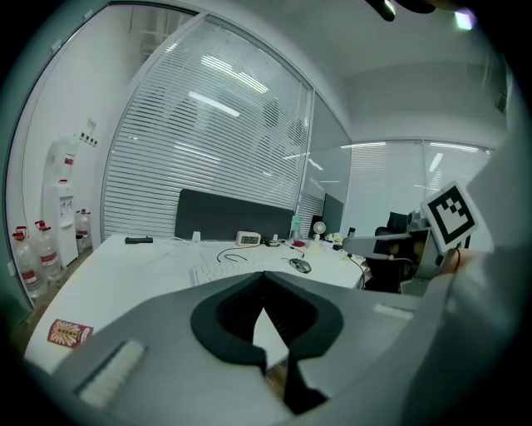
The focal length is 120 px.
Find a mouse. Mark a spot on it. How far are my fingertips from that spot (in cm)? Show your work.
Where the fingertips would meet: at (273, 269), depth ≈ 11.0 cm
Mouse: at (301, 265), depth ≈ 52.0 cm
Forward = object depth − fingertip depth = 52.0 − 11.0 = 41.0 cm
Right of the fingertips ≈ 15.3 cm
Down from the fingertips ≈ 18.6 cm
Straight-line distance = √(forward² + right² + down²) = √(41.0² + 15.3² + 18.6²) = 47.6 cm
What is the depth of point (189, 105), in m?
0.476
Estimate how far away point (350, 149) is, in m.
1.799
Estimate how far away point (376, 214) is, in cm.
155.2
